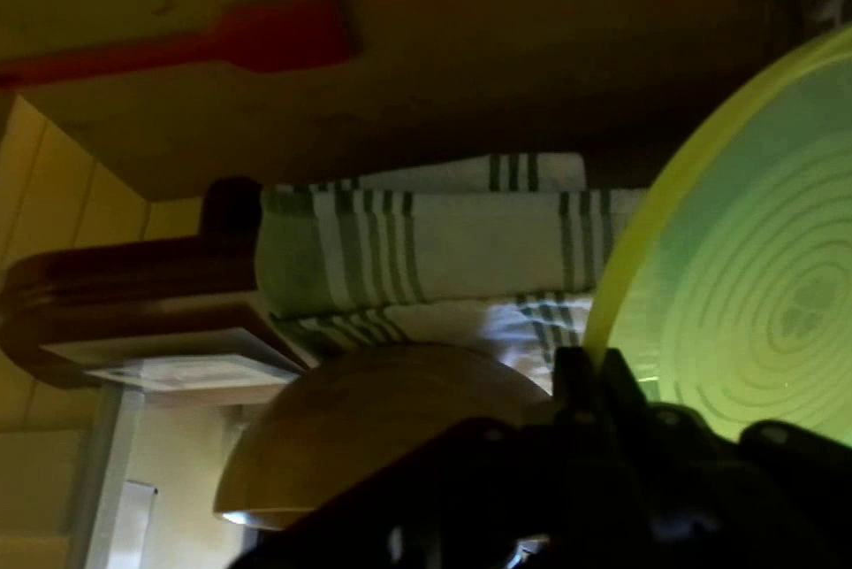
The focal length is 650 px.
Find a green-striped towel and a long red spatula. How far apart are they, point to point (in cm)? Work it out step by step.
Green-striped towel: pixel (479, 234), depth ≈ 37.2 cm
Long red spatula: pixel (276, 40), depth ≈ 41.9 cm
Offset in the image plane ≈ 18.5 cm
Depth offset = 41.9 − 37.2 = 4.7 cm
Straight-line distance = √(offset in the image plane² + depth offset²) = √(18.5² + 4.7²) = 19.1 cm
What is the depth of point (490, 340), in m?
0.460
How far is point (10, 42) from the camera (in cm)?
43.3
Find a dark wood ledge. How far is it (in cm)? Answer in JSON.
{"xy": [117, 273], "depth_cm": 45.8}
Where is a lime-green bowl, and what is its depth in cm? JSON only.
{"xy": [816, 249], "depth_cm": 19.4}
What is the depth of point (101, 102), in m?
0.489
